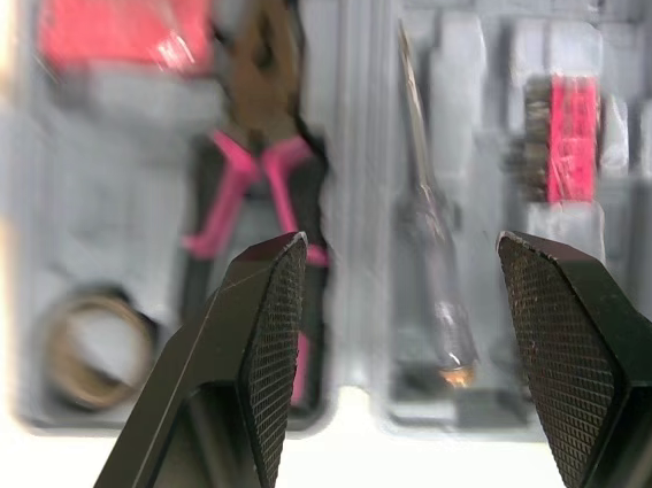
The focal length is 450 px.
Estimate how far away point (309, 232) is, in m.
0.165
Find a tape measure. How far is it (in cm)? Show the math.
Position in the image: (125, 0)
Opposite edges: (42, 0), (210, 5)
Size in the image = √((210 − 42)² + (5 − 0)²) = 168 px
Real size ≈ 5.7 cm
Distance = focal length × real size / size in the image = 450 × 5.7 / 168 = 15.3 cm
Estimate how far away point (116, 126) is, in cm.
16.5
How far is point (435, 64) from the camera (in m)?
0.168
